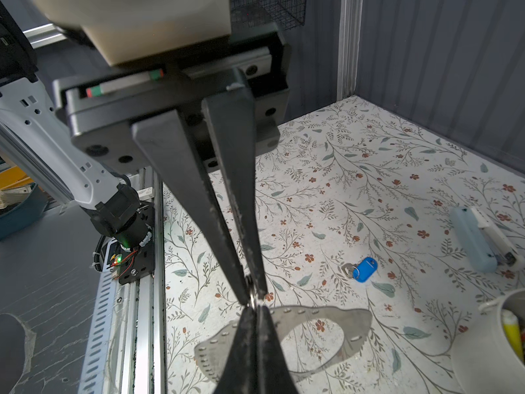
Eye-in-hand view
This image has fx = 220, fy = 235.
What's the minimum gripper opening that fits around the stapler at x=475, y=238? 60 mm
